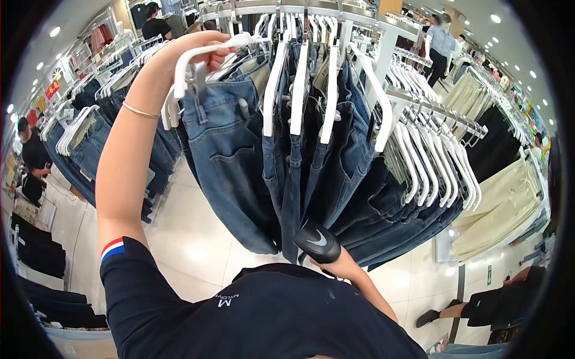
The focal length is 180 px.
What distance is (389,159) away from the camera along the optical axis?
433mm

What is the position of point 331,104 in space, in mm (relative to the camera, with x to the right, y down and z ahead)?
(66, -97, 222)

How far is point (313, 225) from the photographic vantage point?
38.3 cm

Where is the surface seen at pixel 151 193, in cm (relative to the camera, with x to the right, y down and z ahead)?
(-109.0, 12.8, 125.5)

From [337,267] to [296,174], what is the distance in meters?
0.22

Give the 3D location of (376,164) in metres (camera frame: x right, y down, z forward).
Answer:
(0.303, -0.043, 0.528)

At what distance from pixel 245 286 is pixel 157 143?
1395 millimetres

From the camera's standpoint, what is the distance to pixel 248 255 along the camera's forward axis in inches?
50.17

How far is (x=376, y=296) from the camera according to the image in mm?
311

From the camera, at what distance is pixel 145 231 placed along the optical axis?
1296mm

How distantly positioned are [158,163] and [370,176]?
146.5cm

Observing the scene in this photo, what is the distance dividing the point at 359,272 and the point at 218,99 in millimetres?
425

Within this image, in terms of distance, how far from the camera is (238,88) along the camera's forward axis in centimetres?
27.6

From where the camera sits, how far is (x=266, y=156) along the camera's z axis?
0.29 meters

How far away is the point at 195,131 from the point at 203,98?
48 millimetres

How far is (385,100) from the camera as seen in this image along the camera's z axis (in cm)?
20.5

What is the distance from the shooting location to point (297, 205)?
392 mm
